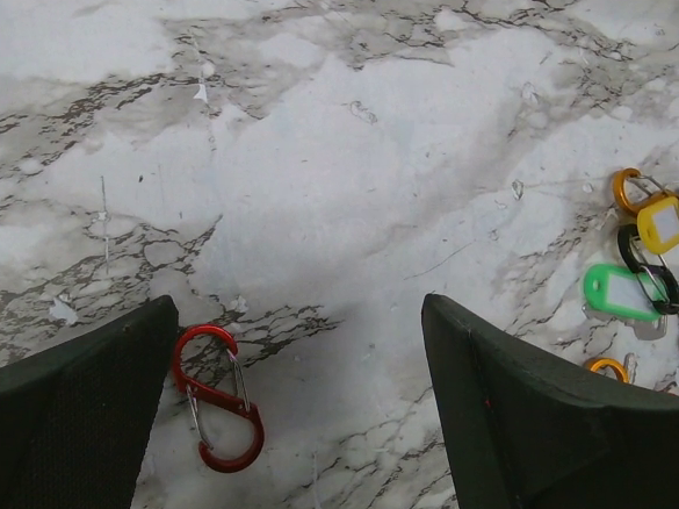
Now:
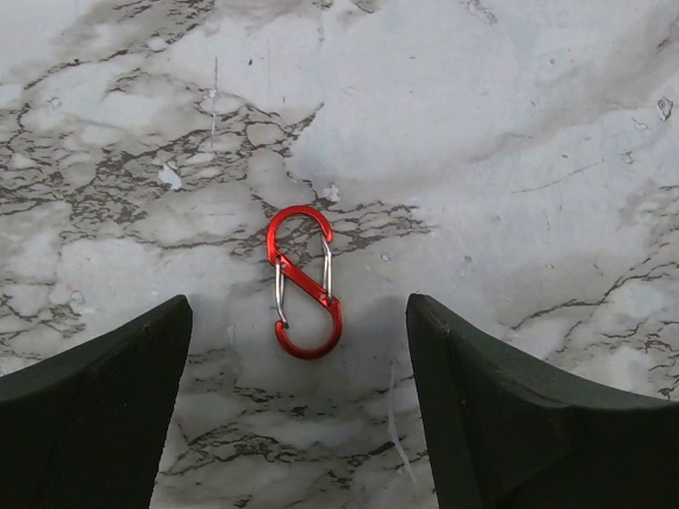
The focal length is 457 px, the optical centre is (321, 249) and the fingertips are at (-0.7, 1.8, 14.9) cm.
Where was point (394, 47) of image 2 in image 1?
[285, 151]
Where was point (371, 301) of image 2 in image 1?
[289, 403]
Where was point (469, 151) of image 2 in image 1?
[364, 246]
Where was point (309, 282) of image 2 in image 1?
[224, 397]
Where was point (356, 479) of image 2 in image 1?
out of view
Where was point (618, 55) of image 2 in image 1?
[479, 145]
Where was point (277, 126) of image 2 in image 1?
[177, 243]
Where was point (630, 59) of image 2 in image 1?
[489, 148]
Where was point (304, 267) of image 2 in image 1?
[219, 382]
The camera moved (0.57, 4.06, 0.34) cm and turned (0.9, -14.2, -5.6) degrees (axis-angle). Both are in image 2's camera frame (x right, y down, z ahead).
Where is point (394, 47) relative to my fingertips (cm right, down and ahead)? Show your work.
Same point in image 1: (285, 151)
Lens distortion: small
Corrected for the turn = (285, 151) rotated by (-0.9, 14.2, 5.6) degrees = (408, 160)
Parallax in y = 160 − 47 = 113 px
Pixels from centre = 160 − 249 = -89 px
Depth = (focal length × move down − pixels from centre × move ahead) / parallax = (457 × 4.06 − (-89) × 0.34) / 113 = (1855.42 − (-30.26)) / 113 = 1885.68 / 113 = 16.7 cm
Right of the camera = (x − centre x) × depth / focal length = (394 − 321) × 16.7 / 457 = 2.7 cm
Down from the camera = (y − centre y) × depth / focal length = (47 − 249) × 16.7 / 457 = -7.4 cm
Offset = (right, down, depth) − fingertips = (2.7, -7.4, 16.7) − (-0.7, 1.8, 14.9) = (3.4, -9.2, 1.8) cm
If I closed now, would that point be between the fingertips? no
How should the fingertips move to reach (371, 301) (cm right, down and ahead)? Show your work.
Same point in image 1: (289, 403)
Lens distortion: small
Corrected for the turn = (289, 403) rotated by (-0.9, 14.2, 5.6) degrees = (388, 414)
Parallax in y = 414 − 301 = 113 px
Pixels from centre = 414 − 249 = 165 px
Depth = (focal length × move down − pixels from centre × move ahead) / parallax = (457 × 4.06 − 165 × 0.34) / 113 = (1855.42 − 56.1) / 113 = 1799.32 / 113 = 15.9 cm
Right of the camera = (x − centre x) × depth / focal length = (371 − 321) × 15.9 / 457 = 1.7 cm
Down from the camera = (y − centre y) × depth / focal length = (301 − 249) × 15.9 / 457 = 1.8 cm
Offset = (right, down, depth) − fingertips = (1.7, 1.8, 15.9) − (-0.7, 1.8, 14.9) = (2.4, 0.0, 1.0) cm
If I closed now, would that point be between the fingertips? maybe
